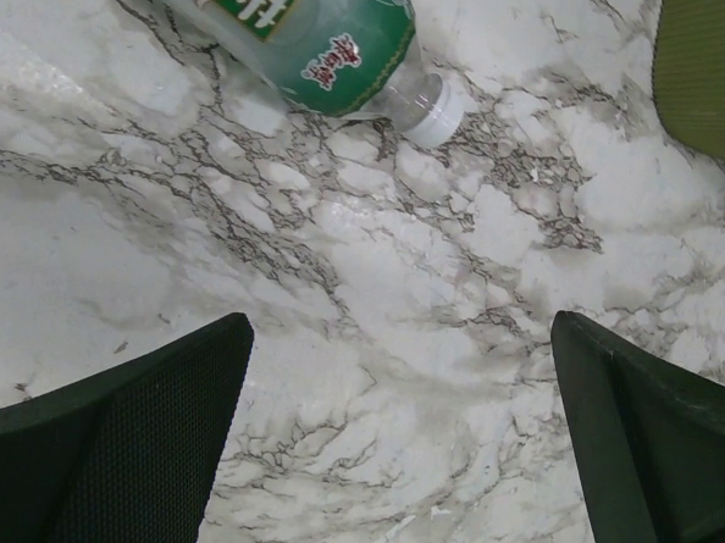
Q: Tallying items from right to left across the image, does the bottle at (308, 17) get tallied before the white cap at (433, 131)?
A: no
Q: If you rotated this photo by 180 degrees, would the bottle at (308, 17) be the lower of the two, compared with the white cap at (433, 131)?
A: yes
Q: If a cursor that belongs on the white cap at (433, 131) sat on the bottle at (308, 17) instead, which way would it be off, right or left?
A: left
